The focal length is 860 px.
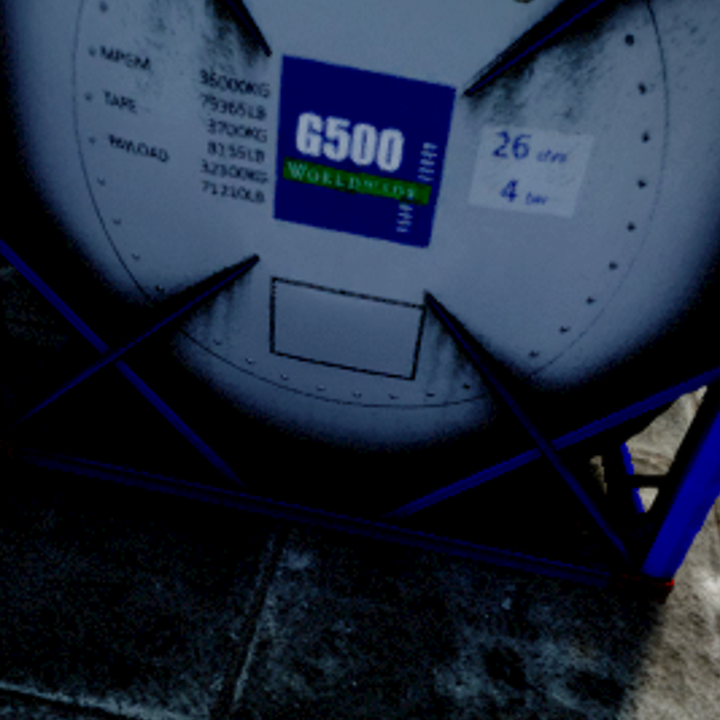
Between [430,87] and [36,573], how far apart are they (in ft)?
7.21

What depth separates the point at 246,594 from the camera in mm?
3207

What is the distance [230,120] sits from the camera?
2.64m

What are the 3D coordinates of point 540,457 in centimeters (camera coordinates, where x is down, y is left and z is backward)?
(37, -68, -316)

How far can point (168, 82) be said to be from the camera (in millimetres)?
2646

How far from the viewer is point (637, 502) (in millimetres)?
3715

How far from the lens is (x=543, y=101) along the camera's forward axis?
247cm

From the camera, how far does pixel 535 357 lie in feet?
9.83

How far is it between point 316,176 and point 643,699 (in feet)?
7.09

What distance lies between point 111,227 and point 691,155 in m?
1.89

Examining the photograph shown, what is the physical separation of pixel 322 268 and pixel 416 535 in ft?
4.05

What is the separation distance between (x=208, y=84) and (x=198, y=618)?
181cm

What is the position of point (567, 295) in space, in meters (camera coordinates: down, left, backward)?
(-0.20, -0.68, -2.82)

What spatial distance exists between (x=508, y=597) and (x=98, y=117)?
2269mm

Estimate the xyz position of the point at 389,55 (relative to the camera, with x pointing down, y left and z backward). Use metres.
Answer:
(-0.83, -0.09, -2.46)

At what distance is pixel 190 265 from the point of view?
299 cm

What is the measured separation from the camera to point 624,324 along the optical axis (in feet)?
9.55

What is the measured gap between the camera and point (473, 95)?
247 cm
